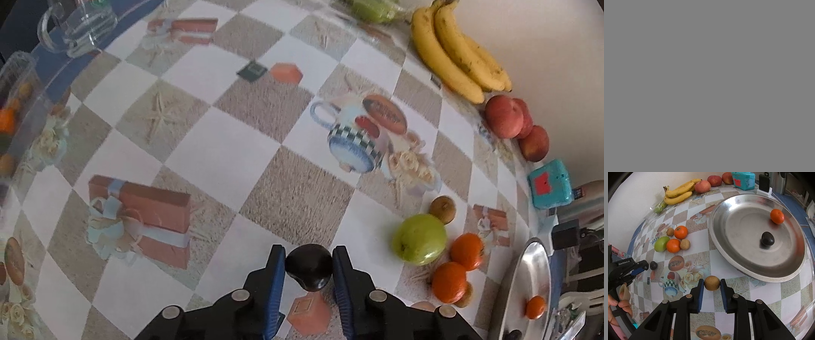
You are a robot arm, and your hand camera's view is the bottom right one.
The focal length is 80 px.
Prompt: Is the gap between the camera and the point at (714, 271) smaller than 8 centimeters?
A) Yes
B) No
Response: B)

Prompt: Which is nearer to us in this shot, the point at (747, 199) or the point at (768, 271)?
A) the point at (768, 271)
B) the point at (747, 199)
Response: A)

Prompt: which is deeper the point at (662, 226) or the point at (758, 282)
A) the point at (662, 226)
B) the point at (758, 282)
Response: A)

Prompt: is the camera less than 6.2 centimeters away from the point at (771, 253)
A) No
B) Yes
Response: A)

Prompt: Give the depth of the point at (708, 286) relative to the camera.
A) 3.3 centimeters
B) 21.9 centimeters
C) 6.2 centimeters
D) 11.7 centimeters
Response: D)

Prompt: Can you estimate how far the point at (662, 226) is from the point at (708, 286)?
A) 30.1 centimeters
B) 17.1 centimeters
Response: A)

